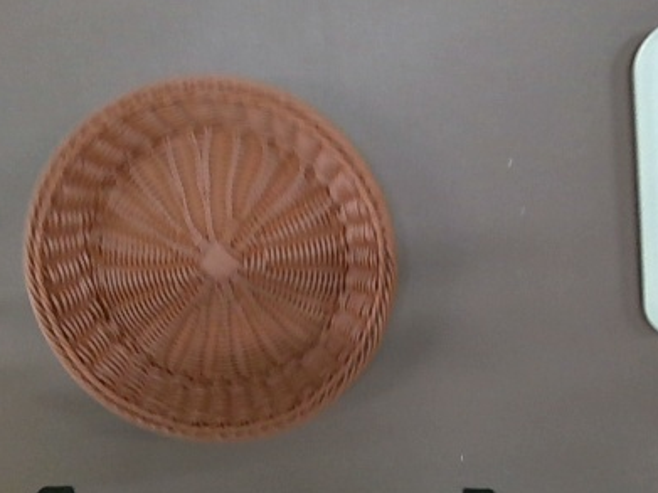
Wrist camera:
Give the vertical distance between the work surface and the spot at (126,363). 0.9 in
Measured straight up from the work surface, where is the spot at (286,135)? 1.1 in
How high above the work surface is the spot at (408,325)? 0.0 in
